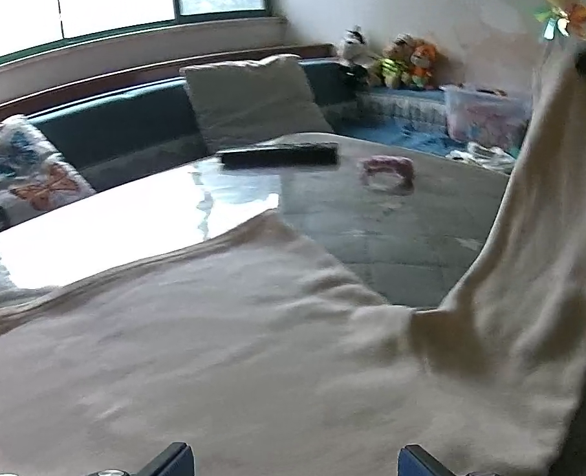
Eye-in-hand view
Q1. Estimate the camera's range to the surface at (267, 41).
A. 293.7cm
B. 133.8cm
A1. A

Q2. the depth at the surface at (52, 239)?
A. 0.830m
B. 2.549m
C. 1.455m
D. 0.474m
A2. D

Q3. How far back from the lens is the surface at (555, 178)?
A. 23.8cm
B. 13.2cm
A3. A

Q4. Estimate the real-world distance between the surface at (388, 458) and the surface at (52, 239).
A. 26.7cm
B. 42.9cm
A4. B

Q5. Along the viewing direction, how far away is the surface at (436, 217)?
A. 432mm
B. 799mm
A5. A

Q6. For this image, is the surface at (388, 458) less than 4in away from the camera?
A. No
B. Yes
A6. A

